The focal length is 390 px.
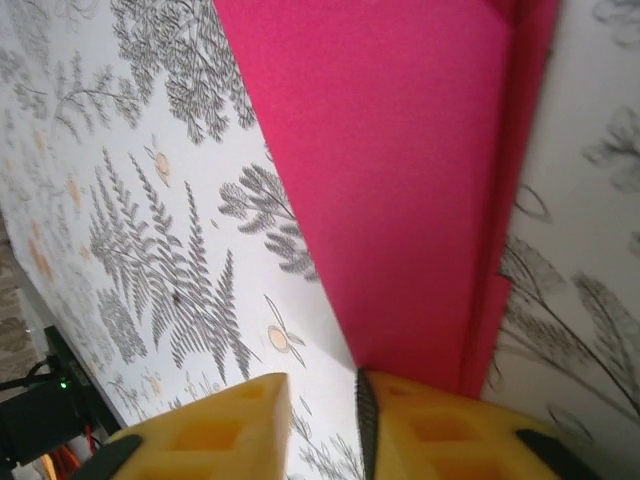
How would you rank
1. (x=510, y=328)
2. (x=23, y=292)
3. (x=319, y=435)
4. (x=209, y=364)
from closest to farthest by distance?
(x=510, y=328) < (x=319, y=435) < (x=209, y=364) < (x=23, y=292)

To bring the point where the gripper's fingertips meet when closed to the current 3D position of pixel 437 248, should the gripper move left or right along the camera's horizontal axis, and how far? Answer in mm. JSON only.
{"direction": "right", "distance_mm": 20}

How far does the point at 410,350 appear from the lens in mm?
81

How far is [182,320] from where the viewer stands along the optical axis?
16.5cm

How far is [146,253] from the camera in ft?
0.564

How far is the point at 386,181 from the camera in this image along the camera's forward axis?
0.243ft

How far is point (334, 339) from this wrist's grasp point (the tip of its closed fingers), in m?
0.012

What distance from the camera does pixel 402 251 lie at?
76mm

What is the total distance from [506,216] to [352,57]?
0.039m

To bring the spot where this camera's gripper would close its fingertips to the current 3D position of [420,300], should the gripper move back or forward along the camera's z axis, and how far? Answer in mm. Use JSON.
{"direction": "back", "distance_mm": 17}

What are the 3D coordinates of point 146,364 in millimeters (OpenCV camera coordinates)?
(-101, 72, 222)

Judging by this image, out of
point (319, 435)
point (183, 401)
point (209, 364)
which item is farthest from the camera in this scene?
point (183, 401)

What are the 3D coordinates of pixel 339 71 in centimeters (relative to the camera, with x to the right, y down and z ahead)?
(0.3, -3.2, 7.4)

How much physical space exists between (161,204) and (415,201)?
0.109 metres

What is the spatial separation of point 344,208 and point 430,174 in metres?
0.021

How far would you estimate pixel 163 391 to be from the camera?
0.214 m

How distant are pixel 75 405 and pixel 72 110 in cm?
30.7

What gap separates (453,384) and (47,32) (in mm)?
226

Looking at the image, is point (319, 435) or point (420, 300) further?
point (319, 435)

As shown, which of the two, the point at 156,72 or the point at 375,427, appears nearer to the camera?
the point at 375,427

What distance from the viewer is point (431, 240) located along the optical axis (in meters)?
0.071

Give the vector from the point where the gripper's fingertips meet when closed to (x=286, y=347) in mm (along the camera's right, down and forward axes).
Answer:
(-12, -4, 22)

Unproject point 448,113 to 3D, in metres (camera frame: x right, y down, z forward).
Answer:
(0.020, -0.020, 0.062)

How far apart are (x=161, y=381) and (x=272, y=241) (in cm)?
15.1

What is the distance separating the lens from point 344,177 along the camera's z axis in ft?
0.265

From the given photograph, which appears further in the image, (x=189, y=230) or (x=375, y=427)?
(x=189, y=230)

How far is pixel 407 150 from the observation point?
69 millimetres
